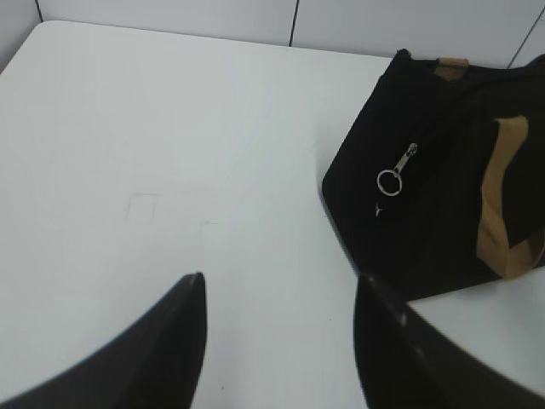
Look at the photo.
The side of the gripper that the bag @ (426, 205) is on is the right.
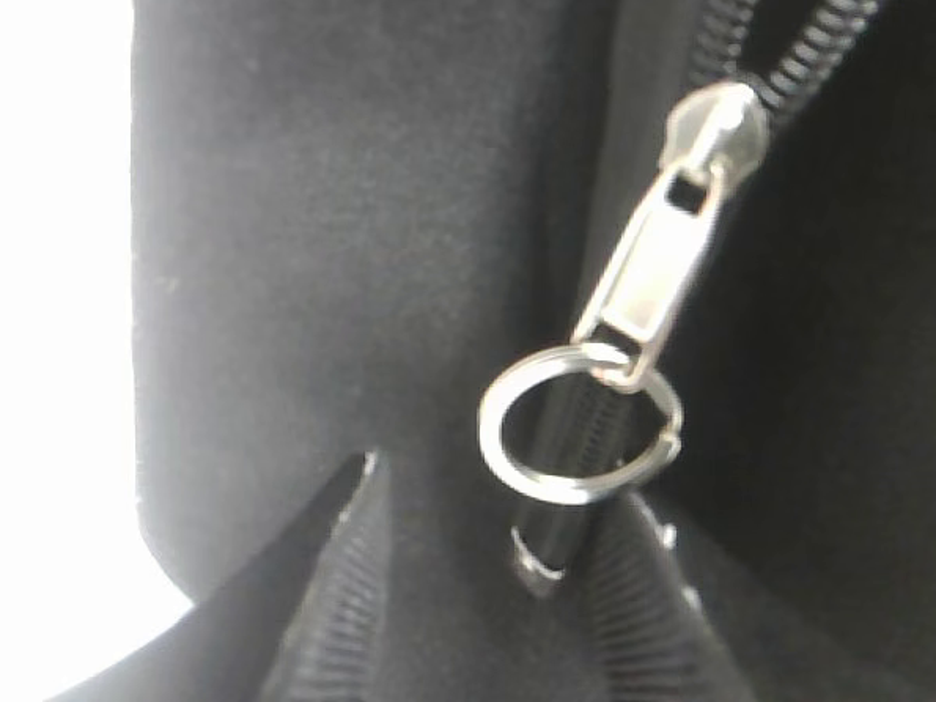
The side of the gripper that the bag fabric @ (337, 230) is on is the left.
